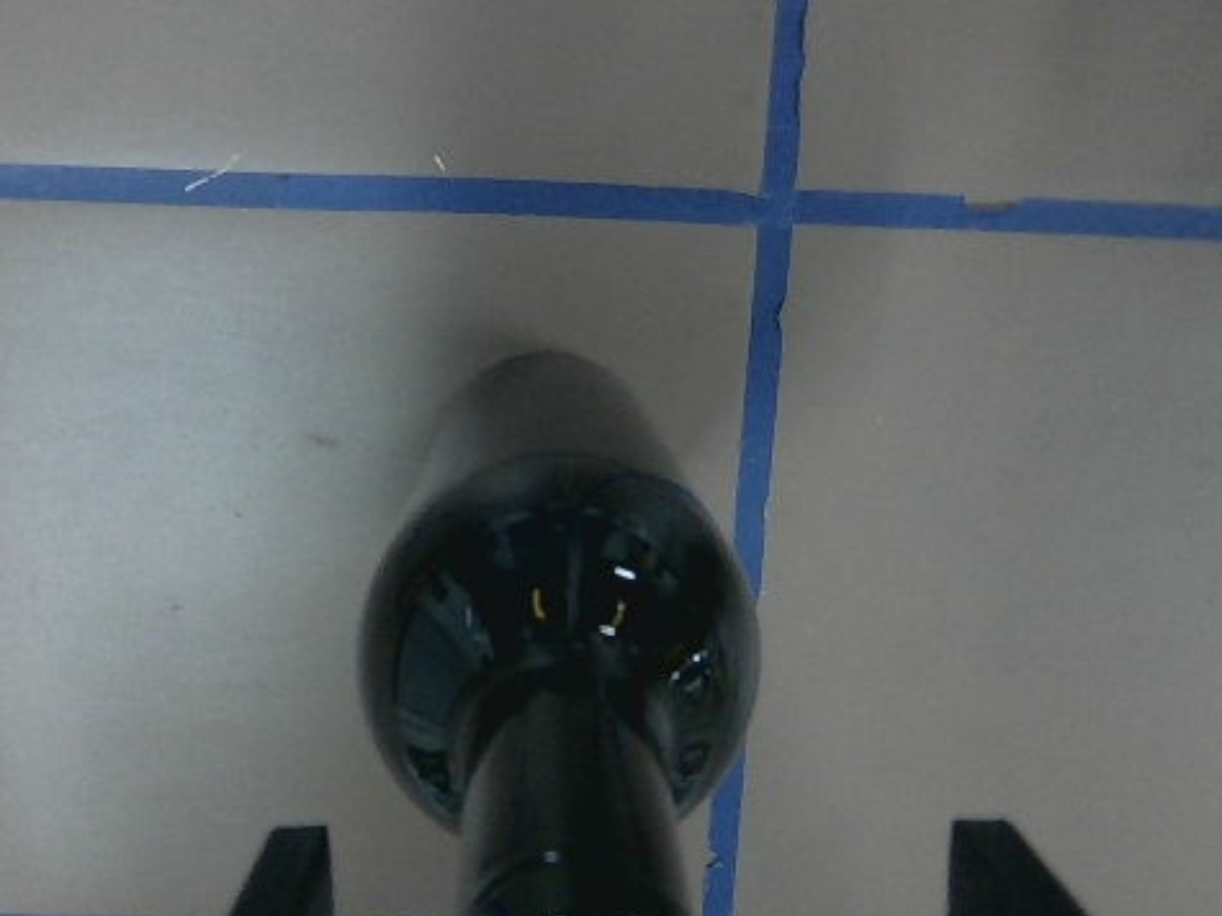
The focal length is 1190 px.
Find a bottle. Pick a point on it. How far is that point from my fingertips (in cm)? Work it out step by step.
Where the fingertips would meet: at (634, 866), depth ~ 16.0 cm
Bottle: at (562, 634), depth ~ 17.9 cm
Ahead = object depth - fingertip depth = 17.9 - 16.0 = 1.9 cm
Right of the fingertips ~ -1.0 cm
Down from the fingertips ~ -2.8 cm
Total distance = sqrt(ahead**2 + right**2 + down**2) = sqrt(1.9**2 + (-1.0)**2 + (-2.8)**2) = 3.5 cm
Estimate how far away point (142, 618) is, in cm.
36.8
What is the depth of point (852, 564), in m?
0.367
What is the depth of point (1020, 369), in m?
0.354
